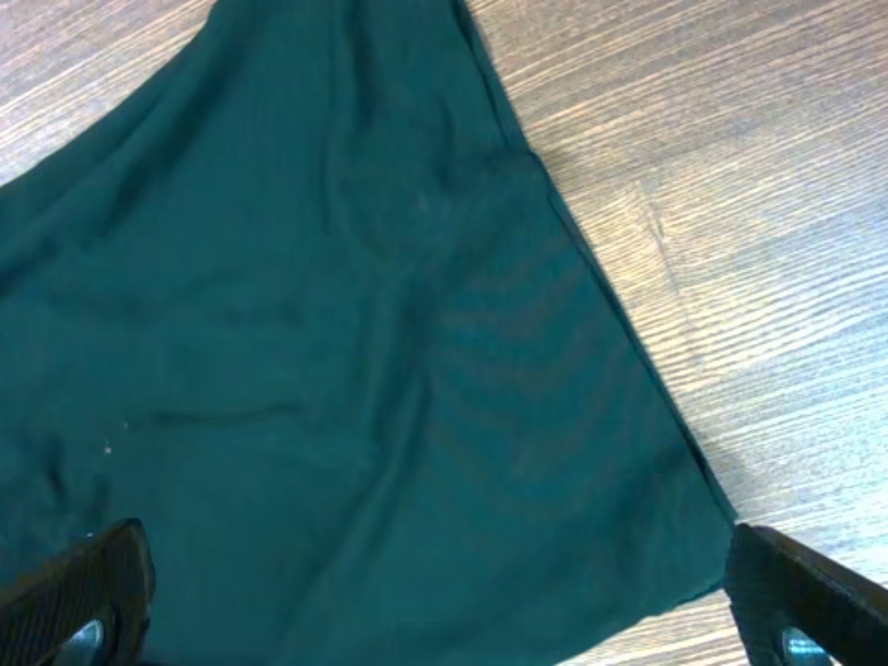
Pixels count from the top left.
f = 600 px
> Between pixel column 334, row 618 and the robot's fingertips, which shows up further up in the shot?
The robot's fingertips
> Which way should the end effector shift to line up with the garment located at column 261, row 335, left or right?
Left
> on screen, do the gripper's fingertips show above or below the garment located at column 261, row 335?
Below
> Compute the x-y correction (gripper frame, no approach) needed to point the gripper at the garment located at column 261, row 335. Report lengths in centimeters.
Left: 10.3 cm / down: 6.5 cm
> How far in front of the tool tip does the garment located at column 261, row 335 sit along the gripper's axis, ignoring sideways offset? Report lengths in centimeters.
22.0 cm
